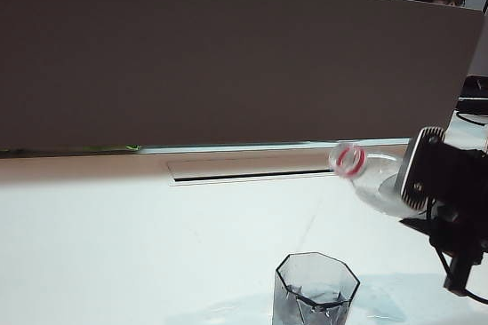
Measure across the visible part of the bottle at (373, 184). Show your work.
Actual span ≈ 5.2 cm
Endpoints: (368, 203), (382, 154)
Span in the image = √((382 - 368)² + (203 - 154)²) = 51 px
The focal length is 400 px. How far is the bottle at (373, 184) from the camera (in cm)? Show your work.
Distance from the camera = focal length × actual span / span in the image = 400 × 5.2 / 51 = 40.8 cm
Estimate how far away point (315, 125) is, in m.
0.943
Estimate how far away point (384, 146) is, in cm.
107.8
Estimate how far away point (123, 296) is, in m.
0.481
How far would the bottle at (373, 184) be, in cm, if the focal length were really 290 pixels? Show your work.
Distance from the camera = focal length × actual span / span in the image = 290 × 5.2 / 51 = 29.6 cm
